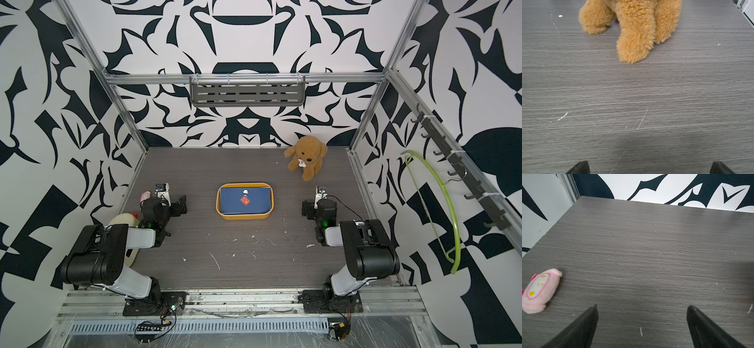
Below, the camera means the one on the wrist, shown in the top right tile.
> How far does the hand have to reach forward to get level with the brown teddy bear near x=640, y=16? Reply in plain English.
13.7 cm or so.
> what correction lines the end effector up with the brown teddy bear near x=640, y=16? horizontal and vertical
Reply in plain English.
2.0 cm left and 9.5 cm up, roughly.
